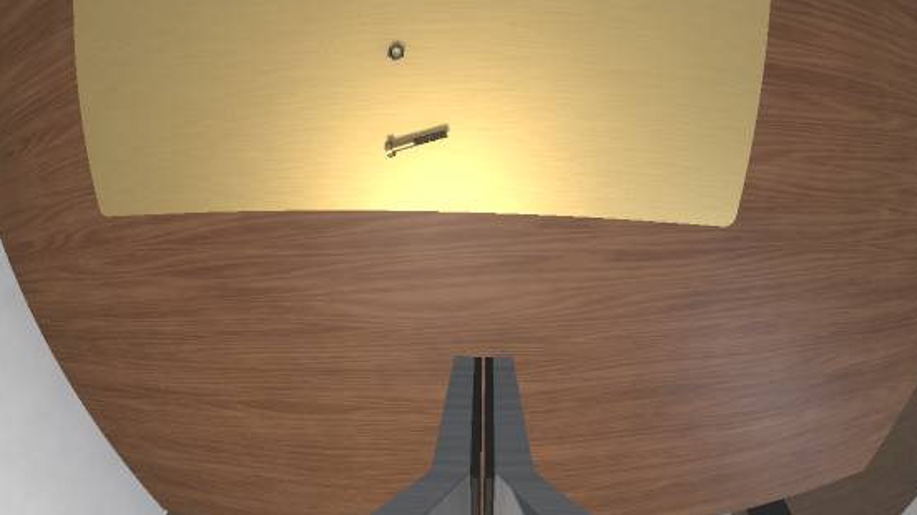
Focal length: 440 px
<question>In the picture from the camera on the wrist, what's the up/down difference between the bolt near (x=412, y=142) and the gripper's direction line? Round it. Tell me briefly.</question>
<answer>Around 0.02 m up, I think.</answer>
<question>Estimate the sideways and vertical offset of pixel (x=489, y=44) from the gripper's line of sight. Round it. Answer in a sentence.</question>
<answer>Shift 0.00 m right and 0.08 m up.</answer>
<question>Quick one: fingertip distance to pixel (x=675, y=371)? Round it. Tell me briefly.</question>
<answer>roughly 0.35 m</answer>
